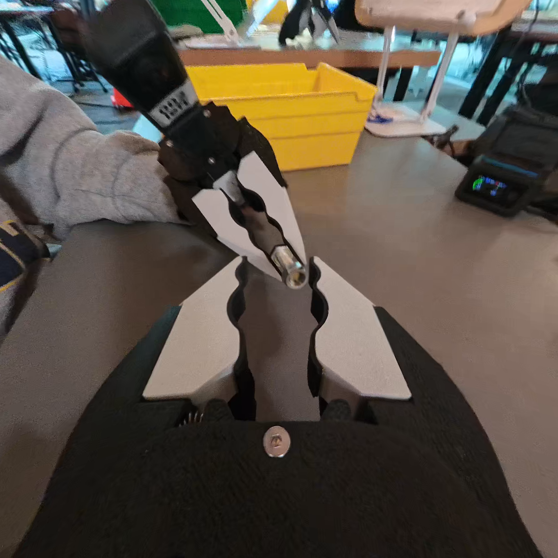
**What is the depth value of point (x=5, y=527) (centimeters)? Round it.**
Looks like 12 centimeters.

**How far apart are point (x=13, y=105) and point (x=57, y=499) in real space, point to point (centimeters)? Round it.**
Straight line: 37 centimeters.

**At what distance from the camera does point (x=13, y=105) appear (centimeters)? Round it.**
24 centimeters.

